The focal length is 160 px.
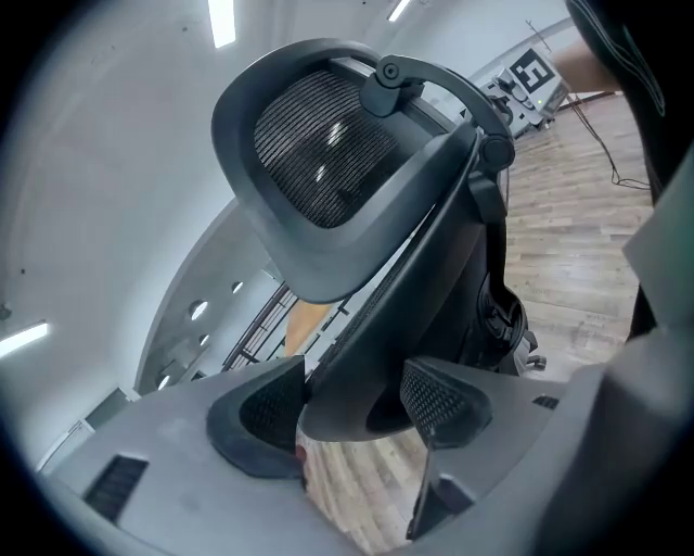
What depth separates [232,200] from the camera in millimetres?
1616

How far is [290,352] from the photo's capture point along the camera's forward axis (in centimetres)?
105.6

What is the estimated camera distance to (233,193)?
1.60 meters
